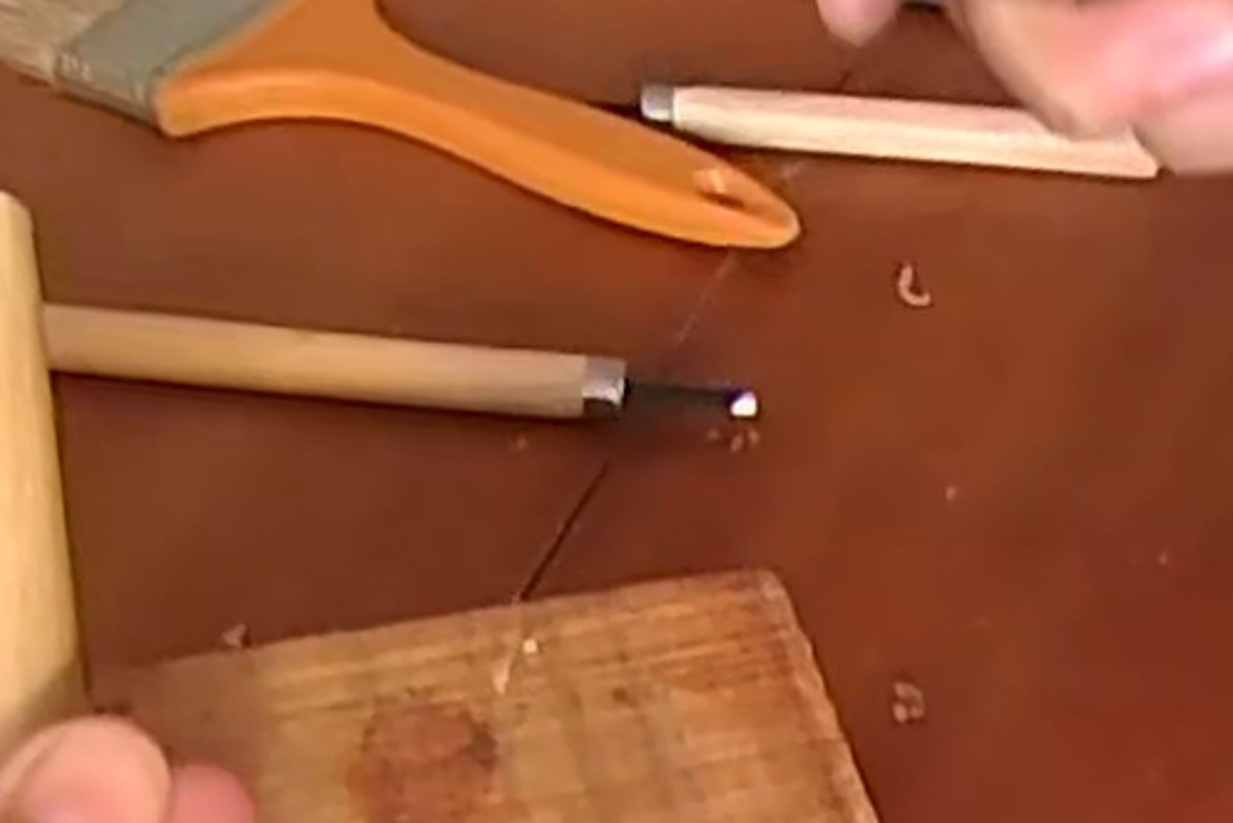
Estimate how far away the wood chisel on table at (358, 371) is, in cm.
30.8
